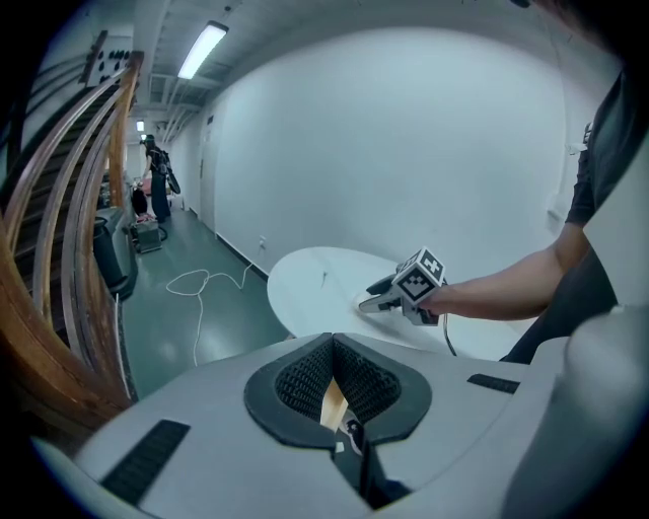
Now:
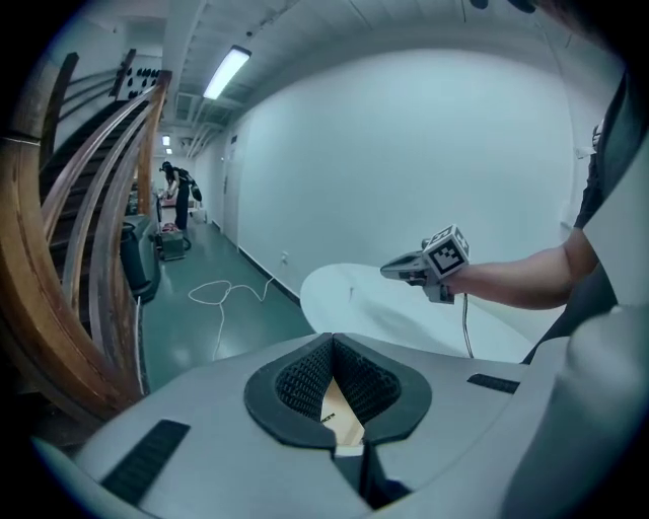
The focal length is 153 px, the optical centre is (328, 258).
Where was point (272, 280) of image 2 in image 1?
[251, 266]
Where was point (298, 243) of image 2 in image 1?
[276, 227]
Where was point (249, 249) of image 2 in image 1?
[228, 236]
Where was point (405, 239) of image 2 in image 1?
[384, 222]
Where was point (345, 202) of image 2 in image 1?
[322, 183]
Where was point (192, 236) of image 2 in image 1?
[168, 225]
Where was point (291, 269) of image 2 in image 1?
[269, 253]
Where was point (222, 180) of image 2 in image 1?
[198, 164]
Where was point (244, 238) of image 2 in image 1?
[222, 224]
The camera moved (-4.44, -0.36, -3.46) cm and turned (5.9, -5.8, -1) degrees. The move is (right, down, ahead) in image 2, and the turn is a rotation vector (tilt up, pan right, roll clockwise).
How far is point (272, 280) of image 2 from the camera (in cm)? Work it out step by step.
Match in image 1: (251, 266)
Lens distortion: small
Corrected for the turn = (251, 266) rotated by (-5.9, 5.8, 1) degrees = (269, 280)
Disparity in x = 269 - 272 = -3 px, too small to triangulate
Depth ≈ 166.5 cm
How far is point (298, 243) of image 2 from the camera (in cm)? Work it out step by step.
Match in image 1: (276, 227)
Lens distortion: small
Corrected for the turn = (276, 227) rotated by (-5.9, 5.8, 1) degrees = (294, 243)
Disparity in x = 294 - 298 = -4 px, too small to triangulate
Depth ≈ 130.0 cm
